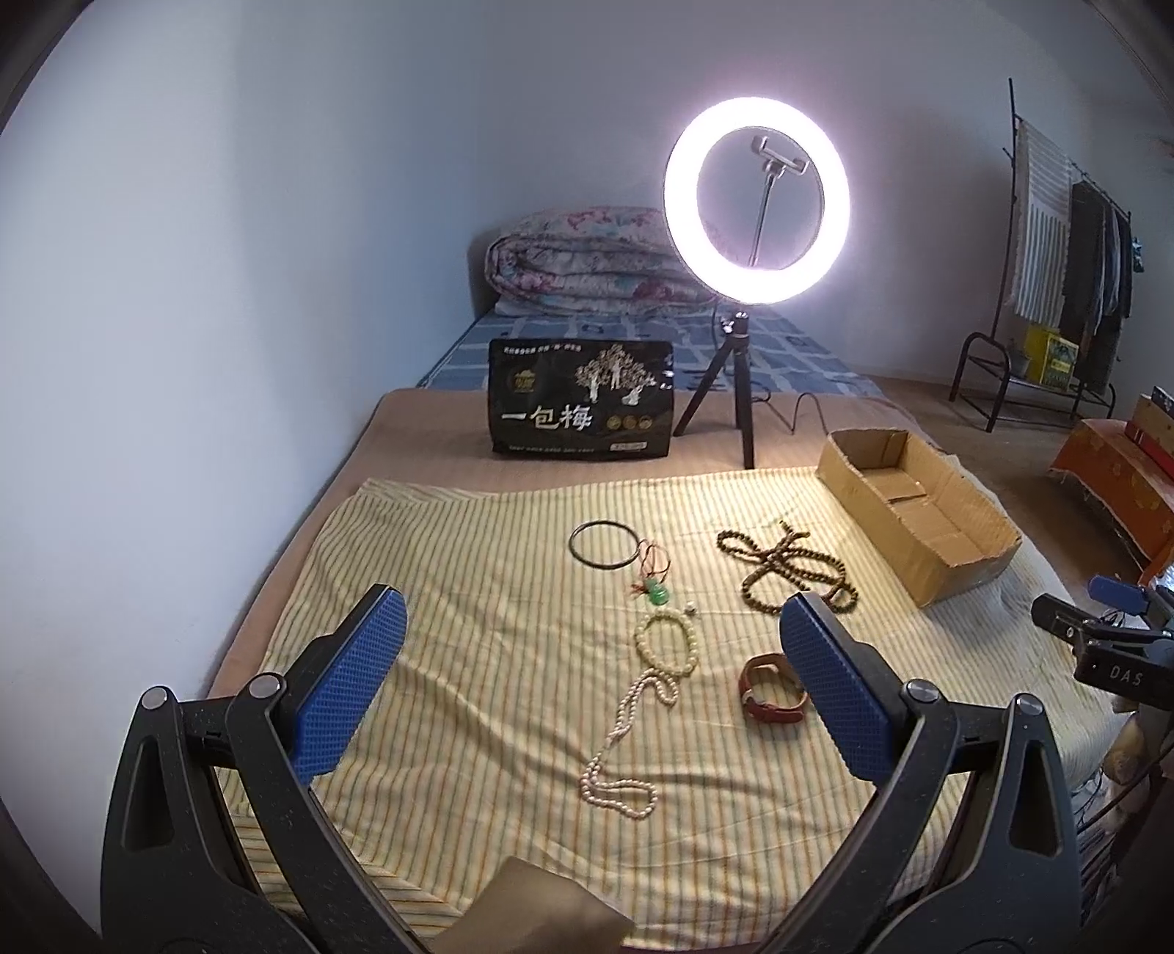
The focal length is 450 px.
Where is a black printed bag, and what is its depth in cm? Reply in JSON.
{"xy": [580, 407], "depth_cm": 56.5}
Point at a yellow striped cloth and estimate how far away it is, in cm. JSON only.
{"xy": [455, 587], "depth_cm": 39.4}
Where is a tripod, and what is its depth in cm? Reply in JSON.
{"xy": [742, 367], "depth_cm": 55.5}
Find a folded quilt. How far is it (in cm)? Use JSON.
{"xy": [587, 264], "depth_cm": 122.0}
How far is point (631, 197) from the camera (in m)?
1.52
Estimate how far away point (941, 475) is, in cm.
47.4
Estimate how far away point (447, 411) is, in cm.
69.2
